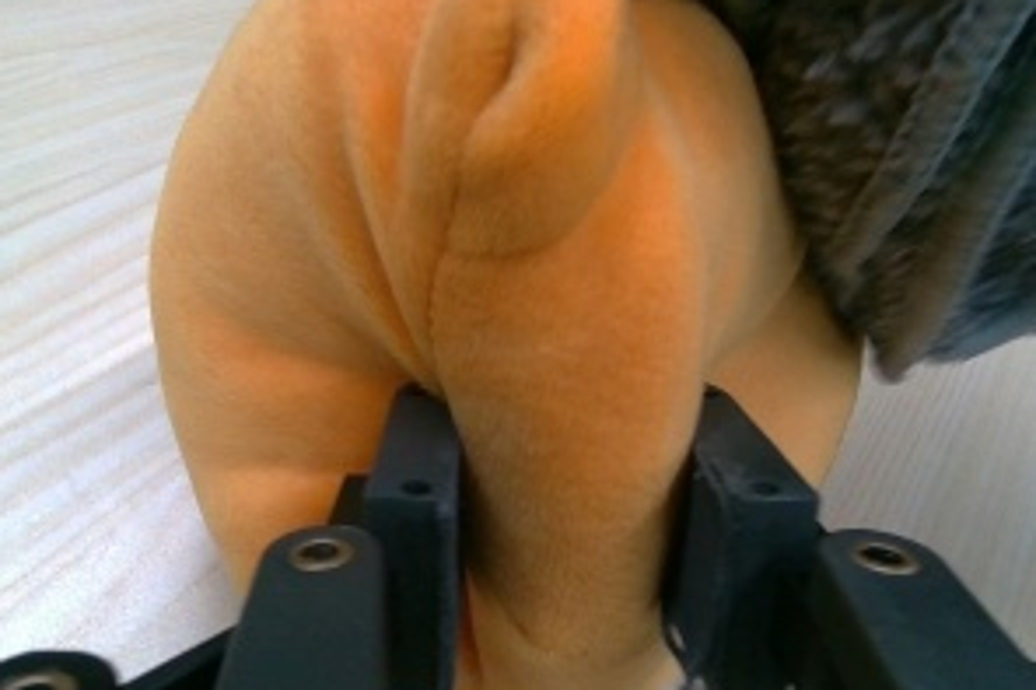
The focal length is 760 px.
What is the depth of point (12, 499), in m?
0.15
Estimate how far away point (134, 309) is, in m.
0.19
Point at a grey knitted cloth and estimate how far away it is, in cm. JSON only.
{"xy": [1002, 110], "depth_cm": 9.4}
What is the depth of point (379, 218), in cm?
7.9
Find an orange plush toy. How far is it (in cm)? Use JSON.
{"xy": [477, 218], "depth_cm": 7.2}
